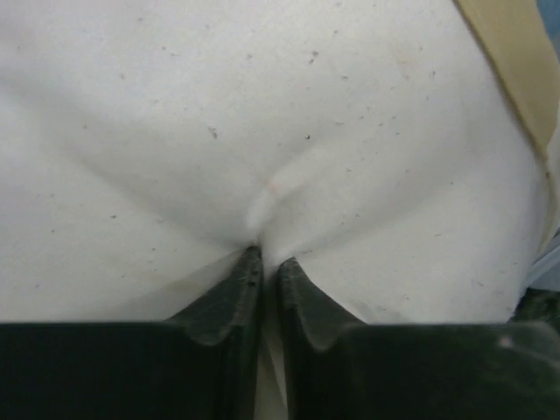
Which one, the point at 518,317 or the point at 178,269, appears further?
the point at 518,317

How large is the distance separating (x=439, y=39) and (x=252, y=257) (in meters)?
0.12

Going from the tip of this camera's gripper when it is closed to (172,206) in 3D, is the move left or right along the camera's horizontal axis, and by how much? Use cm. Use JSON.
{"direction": "left", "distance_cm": 3.1}

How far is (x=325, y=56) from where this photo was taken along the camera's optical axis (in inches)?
5.48

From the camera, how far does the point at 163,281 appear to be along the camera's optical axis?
0.13 m

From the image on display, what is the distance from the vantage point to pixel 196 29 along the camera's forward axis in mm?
123

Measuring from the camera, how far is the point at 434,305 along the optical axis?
0.17 metres

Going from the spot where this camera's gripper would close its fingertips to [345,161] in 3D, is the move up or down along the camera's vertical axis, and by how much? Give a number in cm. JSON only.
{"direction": "up", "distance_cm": 3.8}

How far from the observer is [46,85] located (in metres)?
0.11

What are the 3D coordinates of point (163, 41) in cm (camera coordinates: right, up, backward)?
(-3.7, 5.3, -11.9)

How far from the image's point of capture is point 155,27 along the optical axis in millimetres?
117

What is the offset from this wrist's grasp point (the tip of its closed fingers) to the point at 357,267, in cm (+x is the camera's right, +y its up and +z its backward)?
(3.6, -0.4, -0.6)

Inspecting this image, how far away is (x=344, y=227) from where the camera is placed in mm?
147

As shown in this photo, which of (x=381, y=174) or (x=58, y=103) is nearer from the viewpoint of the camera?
(x=58, y=103)

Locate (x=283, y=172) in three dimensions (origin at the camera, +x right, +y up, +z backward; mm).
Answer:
(1, 13, -138)

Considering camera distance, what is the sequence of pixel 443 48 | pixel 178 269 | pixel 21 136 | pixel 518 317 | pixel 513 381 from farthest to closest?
pixel 518 317 → pixel 443 48 → pixel 178 269 → pixel 21 136 → pixel 513 381

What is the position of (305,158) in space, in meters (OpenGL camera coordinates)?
(0.010, 0.019, -0.141)

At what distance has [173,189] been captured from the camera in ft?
0.40

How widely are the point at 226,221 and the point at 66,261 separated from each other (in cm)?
5.1

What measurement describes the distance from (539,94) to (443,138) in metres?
0.06

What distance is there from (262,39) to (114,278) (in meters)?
0.10

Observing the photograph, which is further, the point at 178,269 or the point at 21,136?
the point at 178,269

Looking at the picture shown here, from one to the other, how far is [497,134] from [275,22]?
0.375 ft

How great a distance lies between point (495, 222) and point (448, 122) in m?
0.06

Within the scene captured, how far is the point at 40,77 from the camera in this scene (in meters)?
0.11

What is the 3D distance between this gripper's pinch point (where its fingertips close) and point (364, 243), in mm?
40

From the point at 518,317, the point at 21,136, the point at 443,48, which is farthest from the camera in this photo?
the point at 518,317
